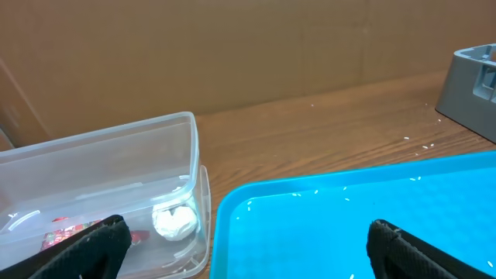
What's the left-right separation from the fingertips to the tissue at pixel [174, 221]?
0.084 meters to the left
Compute the lateral displacement of the tub at pixel [101, 167] from the center of the fingertips.
0.225 meters to the left
How far must you still advance to be level with the tissue at pixel [174, 221]?
0.145 meters
